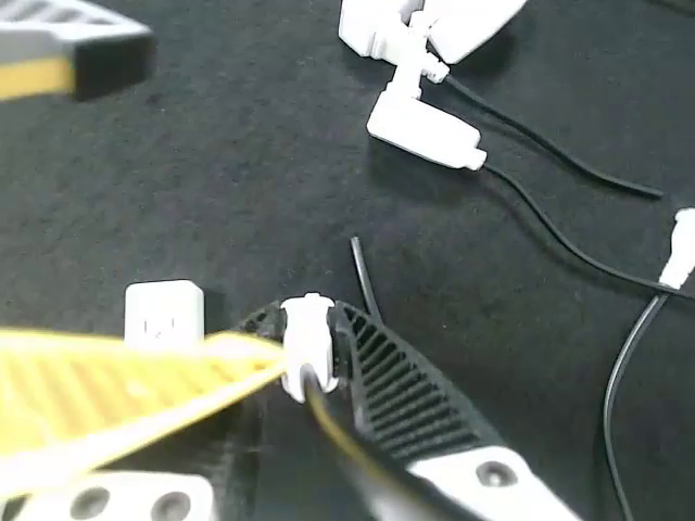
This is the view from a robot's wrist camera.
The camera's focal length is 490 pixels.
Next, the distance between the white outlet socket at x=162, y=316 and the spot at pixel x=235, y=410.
5.3 inches
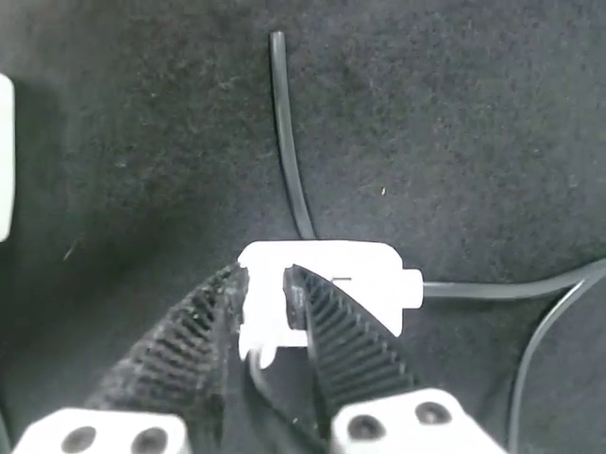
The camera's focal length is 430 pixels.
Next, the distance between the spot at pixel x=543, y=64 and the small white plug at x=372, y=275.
3.3 inches
